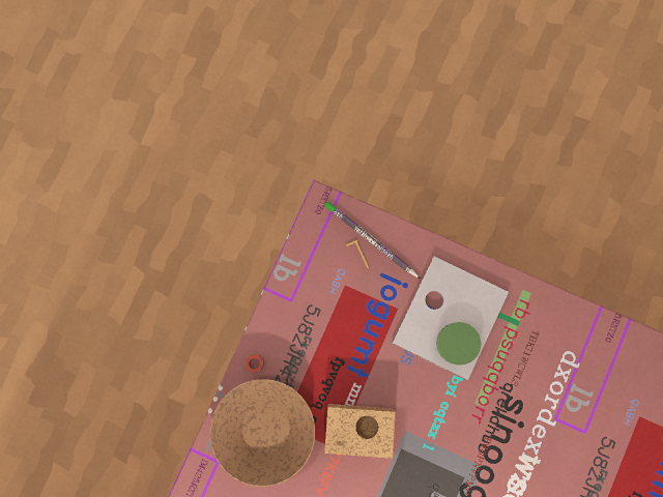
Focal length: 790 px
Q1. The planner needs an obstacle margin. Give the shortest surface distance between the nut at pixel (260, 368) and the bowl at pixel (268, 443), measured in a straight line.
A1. Roughly 2.7 cm.

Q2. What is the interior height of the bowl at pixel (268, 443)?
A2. Roughly 4.1 cm.

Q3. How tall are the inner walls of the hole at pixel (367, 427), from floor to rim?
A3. Roughly 2.3 cm.

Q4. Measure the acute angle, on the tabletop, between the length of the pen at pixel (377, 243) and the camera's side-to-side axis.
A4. Roughly 39°.

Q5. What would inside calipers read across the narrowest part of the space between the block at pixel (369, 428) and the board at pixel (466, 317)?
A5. Roughly 6.9 cm.

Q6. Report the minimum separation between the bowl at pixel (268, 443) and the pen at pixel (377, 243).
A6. Roughly 19.4 cm.

